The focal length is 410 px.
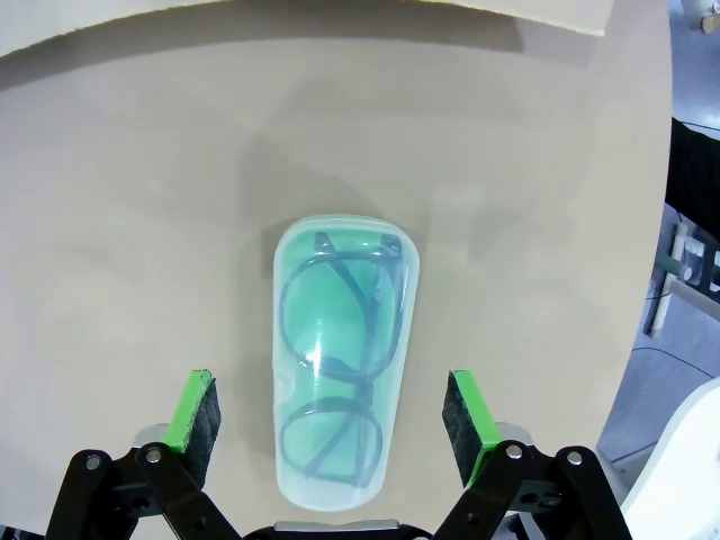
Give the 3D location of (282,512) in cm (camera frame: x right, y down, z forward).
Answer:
(-5.4, 16.3, 24.8)

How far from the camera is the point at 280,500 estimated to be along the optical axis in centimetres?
24.2

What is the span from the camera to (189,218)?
169mm

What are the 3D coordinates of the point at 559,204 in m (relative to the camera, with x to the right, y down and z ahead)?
(0.105, -0.039, 0.195)

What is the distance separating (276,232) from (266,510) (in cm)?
19.4

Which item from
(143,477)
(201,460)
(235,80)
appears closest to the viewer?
(143,477)

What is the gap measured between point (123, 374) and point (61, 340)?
1.61 inches

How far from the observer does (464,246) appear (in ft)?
0.64

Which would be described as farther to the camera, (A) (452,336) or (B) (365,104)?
(A) (452,336)

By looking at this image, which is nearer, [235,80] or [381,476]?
[235,80]

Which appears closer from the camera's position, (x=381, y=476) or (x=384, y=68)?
(x=384, y=68)

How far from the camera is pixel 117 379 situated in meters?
0.19

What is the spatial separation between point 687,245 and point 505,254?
175.4 cm

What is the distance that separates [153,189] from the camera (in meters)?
0.16

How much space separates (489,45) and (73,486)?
22.3 cm

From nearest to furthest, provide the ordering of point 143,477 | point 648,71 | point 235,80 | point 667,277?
point 143,477 < point 235,80 < point 648,71 < point 667,277

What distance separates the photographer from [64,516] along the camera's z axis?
0.06m

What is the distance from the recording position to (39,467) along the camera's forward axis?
0.21 metres

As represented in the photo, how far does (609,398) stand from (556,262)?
14.3 cm

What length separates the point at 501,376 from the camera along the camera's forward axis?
23.0 centimetres

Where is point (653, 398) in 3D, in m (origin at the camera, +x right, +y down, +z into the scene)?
(1.486, 0.611, 1.628)

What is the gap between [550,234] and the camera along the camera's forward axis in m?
0.20

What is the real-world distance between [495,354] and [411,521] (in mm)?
156
